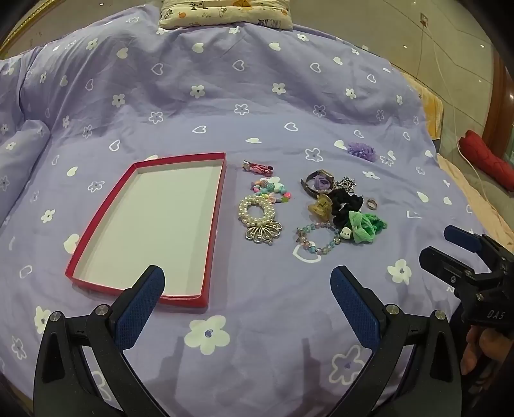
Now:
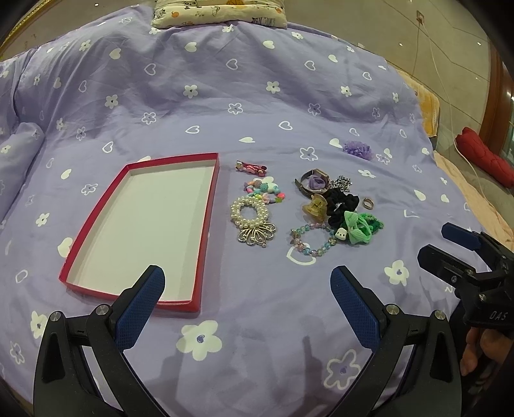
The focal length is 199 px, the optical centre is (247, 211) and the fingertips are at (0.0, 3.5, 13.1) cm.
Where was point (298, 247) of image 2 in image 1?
[304, 245]
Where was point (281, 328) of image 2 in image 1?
[286, 324]
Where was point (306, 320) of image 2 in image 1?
[313, 316]
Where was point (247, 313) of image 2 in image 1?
[254, 308]
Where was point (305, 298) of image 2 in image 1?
[310, 295]
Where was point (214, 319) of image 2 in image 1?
[221, 314]
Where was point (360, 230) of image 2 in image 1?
[364, 229]
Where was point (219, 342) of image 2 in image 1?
[227, 336]
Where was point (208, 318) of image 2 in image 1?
[215, 313]
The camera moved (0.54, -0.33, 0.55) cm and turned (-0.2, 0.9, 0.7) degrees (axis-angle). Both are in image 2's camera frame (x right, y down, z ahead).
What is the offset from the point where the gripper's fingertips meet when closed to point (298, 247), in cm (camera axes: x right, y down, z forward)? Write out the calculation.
Same point in image 1: (304, 245)
Lens distortion: small
With the camera's turn undone = (304, 245) rotated by (0.2, -0.9, -0.7) degrees = (301, 243)
Disparity in y = 243 − 247 = -4 px, too small to triangulate
Estimated depth ≈ 24.4 cm
Right of the camera ≈ 6.4 cm
Down from the camera ≈ 4.6 cm
Offset = (right, down, depth) − fingertips = (6.4, 4.6, 24.4) − (0.0, 3.5, 13.1) = (6.4, 1.1, 11.3) cm
Between the fingers? no
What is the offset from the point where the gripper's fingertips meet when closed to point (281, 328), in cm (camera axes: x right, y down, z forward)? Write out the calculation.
Same point in image 1: (286, 324)
Lens distortion: too large to triangulate
Estimated depth ≈ 15.9 cm
Right of the camera ≈ 3.2 cm
Down from the camera ≈ 10.9 cm
Offset = (right, down, depth) − fingertips = (3.2, 10.9, 15.9) − (0.0, 3.5, 13.1) = (3.2, 7.4, 2.8) cm
Between the fingers? no
